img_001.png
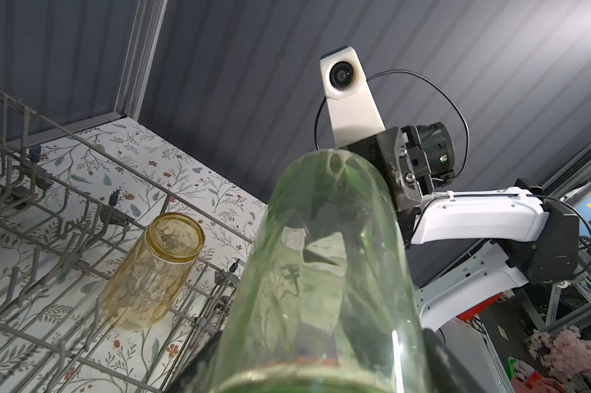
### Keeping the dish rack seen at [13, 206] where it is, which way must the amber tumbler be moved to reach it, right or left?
left

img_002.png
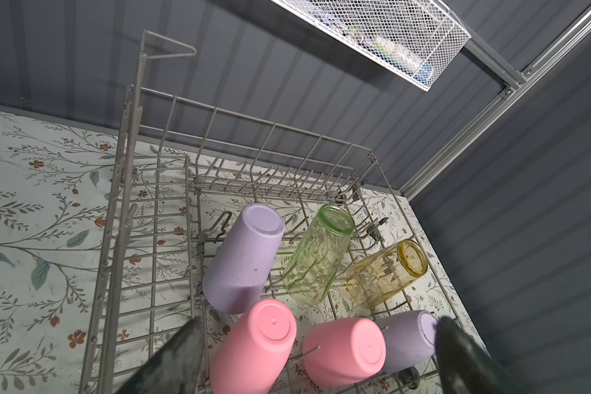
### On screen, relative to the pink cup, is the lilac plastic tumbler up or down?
up

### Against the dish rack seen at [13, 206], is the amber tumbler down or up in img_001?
down

